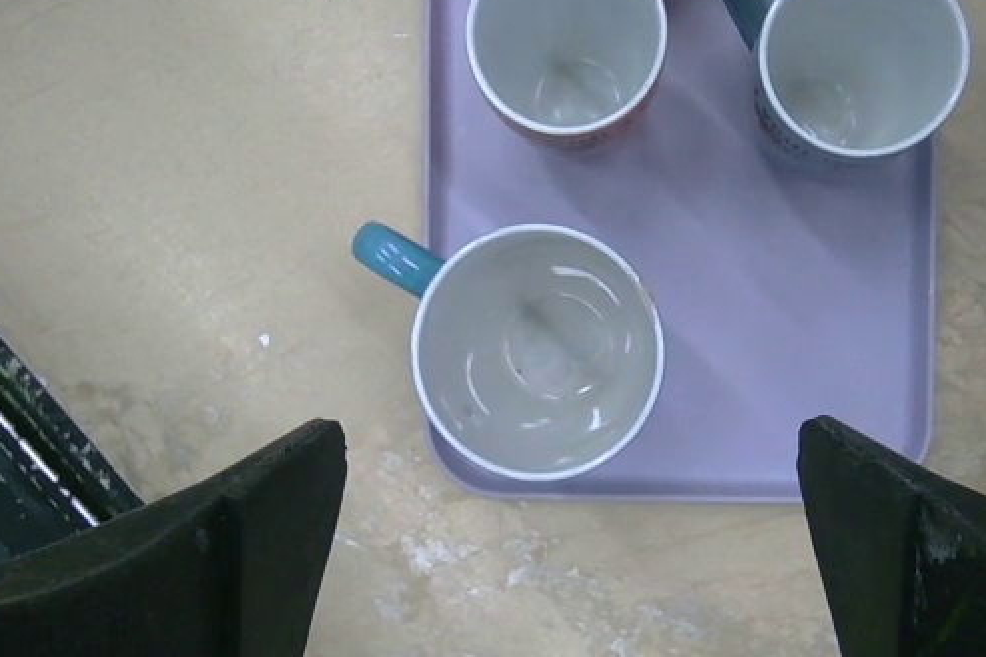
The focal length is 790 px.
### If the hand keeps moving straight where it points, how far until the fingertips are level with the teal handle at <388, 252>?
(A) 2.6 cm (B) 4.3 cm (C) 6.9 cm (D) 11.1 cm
(D)

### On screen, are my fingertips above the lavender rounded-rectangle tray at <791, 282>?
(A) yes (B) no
(B)

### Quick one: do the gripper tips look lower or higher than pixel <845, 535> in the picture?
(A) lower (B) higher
(B)

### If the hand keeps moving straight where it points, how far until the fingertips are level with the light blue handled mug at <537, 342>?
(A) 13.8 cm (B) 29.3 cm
(A)

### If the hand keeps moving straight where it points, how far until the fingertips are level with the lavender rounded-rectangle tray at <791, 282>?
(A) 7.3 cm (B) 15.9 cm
(B)

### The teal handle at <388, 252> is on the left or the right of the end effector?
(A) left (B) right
(A)

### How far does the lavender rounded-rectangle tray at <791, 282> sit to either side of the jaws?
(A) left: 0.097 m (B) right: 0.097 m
(B)

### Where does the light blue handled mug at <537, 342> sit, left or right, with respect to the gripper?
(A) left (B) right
(A)

